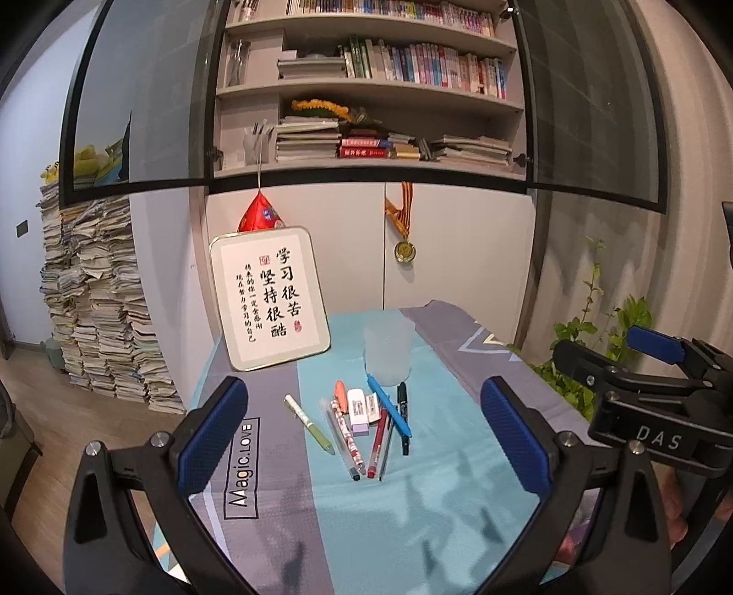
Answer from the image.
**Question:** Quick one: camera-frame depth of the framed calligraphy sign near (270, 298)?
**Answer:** Approx. 48.0 centimetres

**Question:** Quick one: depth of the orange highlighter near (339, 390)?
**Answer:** Approx. 40.3 centimetres

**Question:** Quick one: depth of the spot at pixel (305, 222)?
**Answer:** Approx. 74.1 centimetres

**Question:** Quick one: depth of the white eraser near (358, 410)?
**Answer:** Approx. 35.9 centimetres

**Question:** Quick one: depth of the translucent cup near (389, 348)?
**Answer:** Approx. 40.4 centimetres

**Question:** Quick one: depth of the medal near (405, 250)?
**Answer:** Approx. 79.5 centimetres

